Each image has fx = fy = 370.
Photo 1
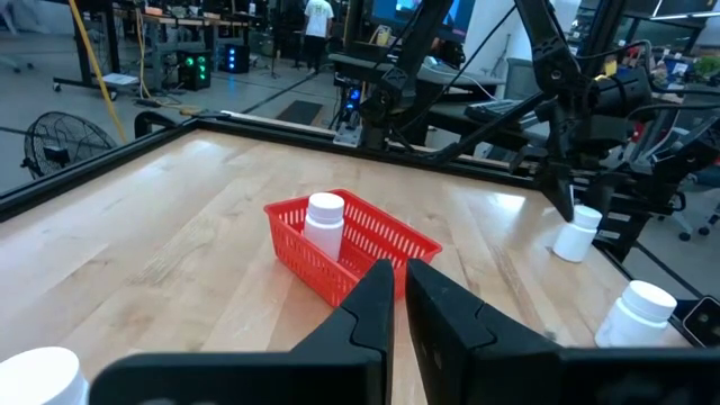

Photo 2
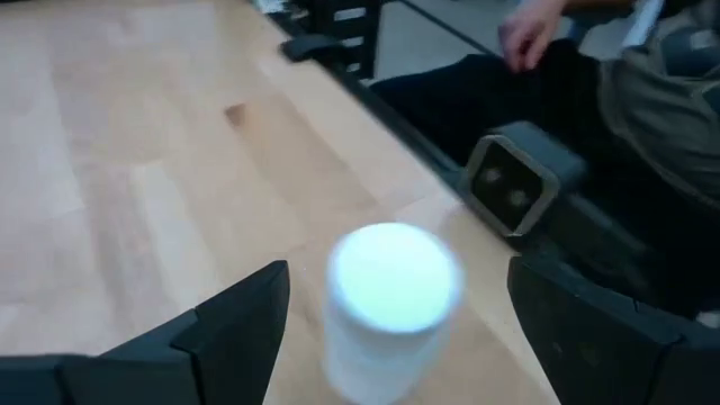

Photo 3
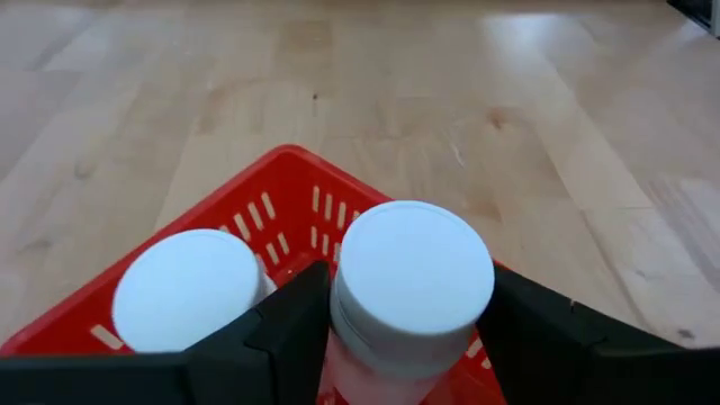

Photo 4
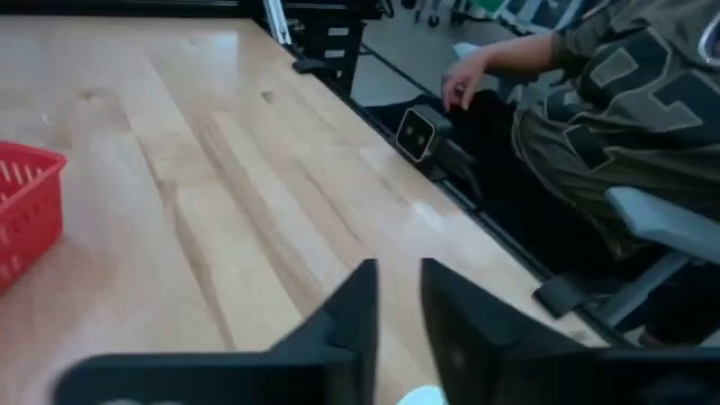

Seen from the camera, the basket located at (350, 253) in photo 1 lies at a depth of 42.2 cm.
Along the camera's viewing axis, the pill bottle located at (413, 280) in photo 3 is 7.9 cm out.
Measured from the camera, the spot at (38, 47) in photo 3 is 29.1 cm away.
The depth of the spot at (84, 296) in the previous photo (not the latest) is 10.8 cm.
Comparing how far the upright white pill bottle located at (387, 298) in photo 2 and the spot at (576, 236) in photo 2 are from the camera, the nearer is the upright white pill bottle located at (387, 298) in photo 2.
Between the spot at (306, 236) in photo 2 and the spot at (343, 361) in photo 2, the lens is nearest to the spot at (343, 361) in photo 2.
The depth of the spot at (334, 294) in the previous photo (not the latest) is 8.8 cm.
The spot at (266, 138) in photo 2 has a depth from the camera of 23.9 cm.
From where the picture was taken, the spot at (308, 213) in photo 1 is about 36.4 cm away.
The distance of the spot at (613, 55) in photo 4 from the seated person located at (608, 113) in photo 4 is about 16.2 cm.
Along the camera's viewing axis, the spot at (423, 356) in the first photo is 8.6 cm out.
